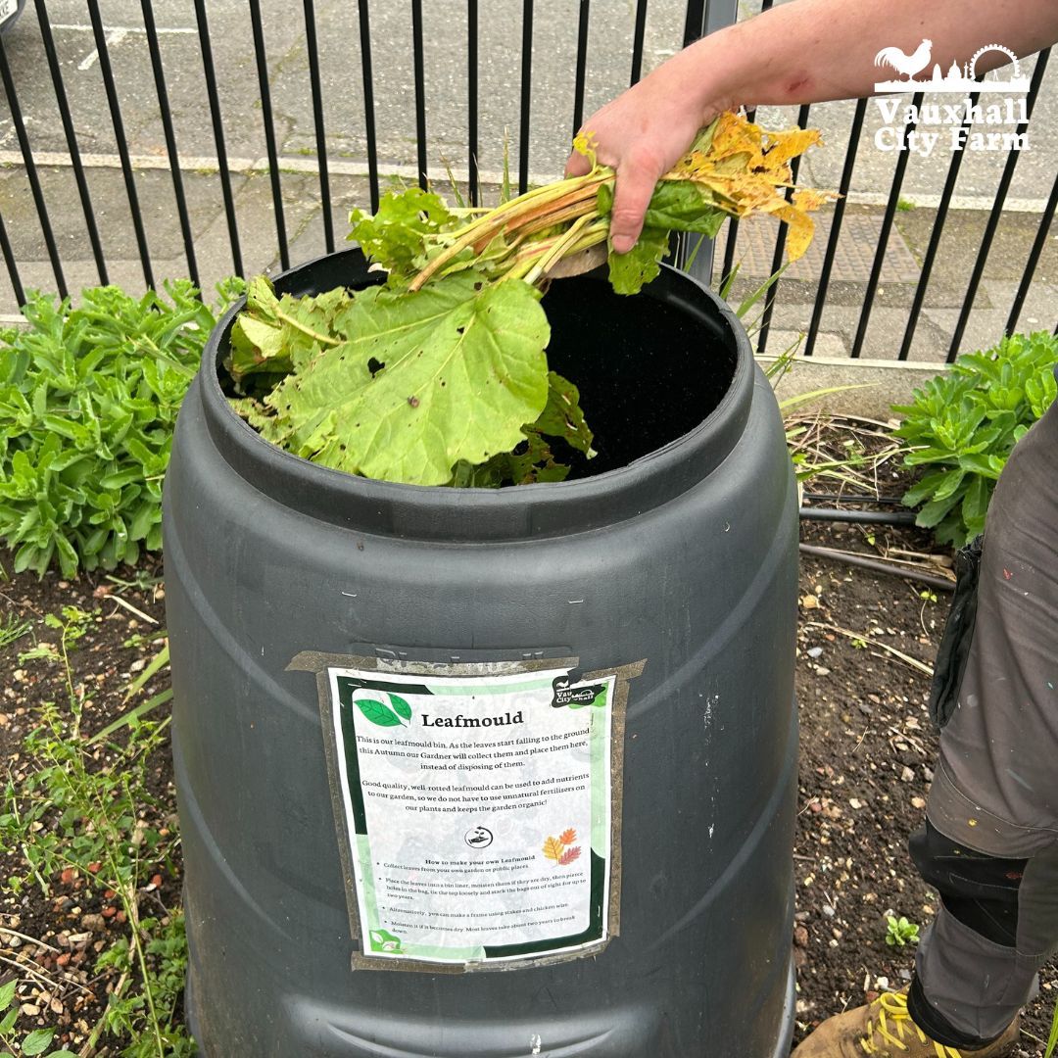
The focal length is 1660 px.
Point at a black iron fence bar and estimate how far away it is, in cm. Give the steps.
Pixel: (935, 240)
Opposite edges: (900, 359), (975, 92)
Span in pixels = √((975 - 900)² + (359 - 92)²) = 277 px
Actual span ≈ 44.0 cm
Distance = focal length × actual span / span in pixels = 1660 × 44.0 / 277 = 263.7 cm
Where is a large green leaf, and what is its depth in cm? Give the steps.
Pixel: (419, 382)
Opposite edges: (271, 439), (548, 331)
Span in pixels = √((548 - 271)² + (439 - 331)²) = 297 px
Actual span ≈ 23.3 cm
Distance = focal length × actual span / span in pixels = 1660 × 23.3 / 297 = 130.2 cm
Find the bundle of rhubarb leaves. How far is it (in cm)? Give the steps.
Pixel: (478, 316)
Opposite edges: (259, 431), (817, 139)
Span in pixels = √((817 - 259)² + (431 - 139)²) = 630 px
Actual span ≈ 51.7 cm
Distance = focal length × actual span / span in pixels = 1660 × 51.7 / 630 = 136.2 cm
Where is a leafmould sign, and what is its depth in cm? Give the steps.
Pixel: (475, 807)
Opposite edges: (411, 664), (542, 956)
Span in pixels = √((542 - 411)² + (956 - 664)²) = 320 px
Actual span ≈ 25.0 cm
Distance = focal length × actual span / span in pixels = 1660 × 25.0 / 320 = 129.7 cm
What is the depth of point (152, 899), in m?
1.884
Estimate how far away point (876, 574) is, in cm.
243.8
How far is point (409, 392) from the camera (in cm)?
130.6
